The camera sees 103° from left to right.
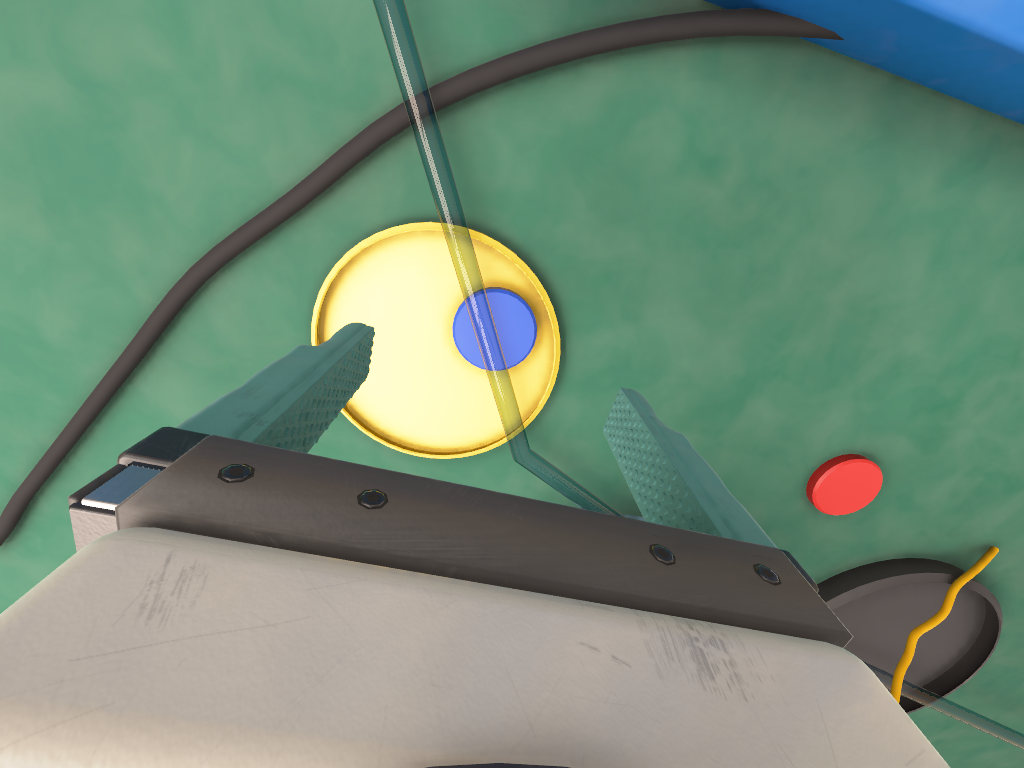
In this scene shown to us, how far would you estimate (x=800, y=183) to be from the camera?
270mm

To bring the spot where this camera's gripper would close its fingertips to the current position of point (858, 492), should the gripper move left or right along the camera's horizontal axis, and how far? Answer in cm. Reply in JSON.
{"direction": "right", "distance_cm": 31.1}

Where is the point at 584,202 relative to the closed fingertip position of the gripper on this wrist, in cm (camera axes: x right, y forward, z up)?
(5.5, 8.5, 11.9)

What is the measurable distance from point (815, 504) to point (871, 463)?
2.19 inches

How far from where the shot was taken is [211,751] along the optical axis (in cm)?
3.4

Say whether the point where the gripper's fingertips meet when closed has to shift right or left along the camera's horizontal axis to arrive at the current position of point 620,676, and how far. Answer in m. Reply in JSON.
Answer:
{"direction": "right", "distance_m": 0.020}

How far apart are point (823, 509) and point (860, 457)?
5.5cm

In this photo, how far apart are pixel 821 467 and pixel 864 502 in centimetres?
5.4

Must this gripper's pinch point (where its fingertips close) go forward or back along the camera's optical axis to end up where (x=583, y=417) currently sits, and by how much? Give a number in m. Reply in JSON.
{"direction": "forward", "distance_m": 0.148}

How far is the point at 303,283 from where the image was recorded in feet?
0.937

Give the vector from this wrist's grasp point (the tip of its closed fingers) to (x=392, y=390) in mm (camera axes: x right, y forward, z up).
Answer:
(-85, 130, -6)

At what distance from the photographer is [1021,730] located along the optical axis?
20.94 inches

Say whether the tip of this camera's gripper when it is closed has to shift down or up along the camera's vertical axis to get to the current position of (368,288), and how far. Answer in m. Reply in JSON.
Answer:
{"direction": "up", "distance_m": 0.065}

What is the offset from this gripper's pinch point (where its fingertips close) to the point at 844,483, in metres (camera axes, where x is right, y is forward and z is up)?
(0.295, 0.169, -0.087)

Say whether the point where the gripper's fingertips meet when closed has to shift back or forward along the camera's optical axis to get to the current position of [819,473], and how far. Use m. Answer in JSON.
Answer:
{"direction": "forward", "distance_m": 0.170}

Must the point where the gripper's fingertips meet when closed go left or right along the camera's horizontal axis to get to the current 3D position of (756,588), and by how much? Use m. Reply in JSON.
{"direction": "right", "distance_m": 0.049}

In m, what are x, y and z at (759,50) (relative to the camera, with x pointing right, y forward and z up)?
(0.145, 0.241, 0.196)

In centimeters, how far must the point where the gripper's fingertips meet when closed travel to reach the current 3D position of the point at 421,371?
13.9

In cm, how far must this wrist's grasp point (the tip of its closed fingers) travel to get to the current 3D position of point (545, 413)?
15.1

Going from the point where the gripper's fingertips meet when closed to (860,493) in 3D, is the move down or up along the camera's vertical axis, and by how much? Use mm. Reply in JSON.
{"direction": "down", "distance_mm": 97}
